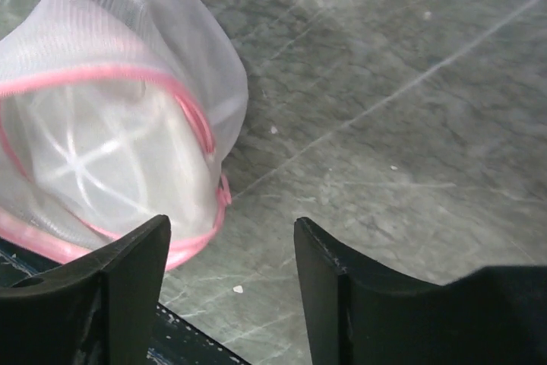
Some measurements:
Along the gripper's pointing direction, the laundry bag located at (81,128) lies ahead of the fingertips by 5 cm.
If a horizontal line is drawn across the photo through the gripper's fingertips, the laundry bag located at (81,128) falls above it.
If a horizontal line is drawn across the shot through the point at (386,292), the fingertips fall above it.
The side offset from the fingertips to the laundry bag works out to 8 cm to the left.
